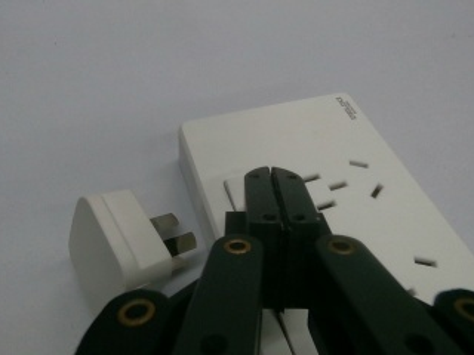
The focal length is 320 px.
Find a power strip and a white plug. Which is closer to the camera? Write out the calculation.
Power strip: pixel (311, 136), depth ≈ 13.8 cm
White plug: pixel (120, 252), depth ≈ 9.0 cm
Compare the depths: 9.0 < 13.8
Answer: white plug
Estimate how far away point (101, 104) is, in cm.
17.0
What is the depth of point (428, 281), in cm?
10.7
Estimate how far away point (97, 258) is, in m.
0.099
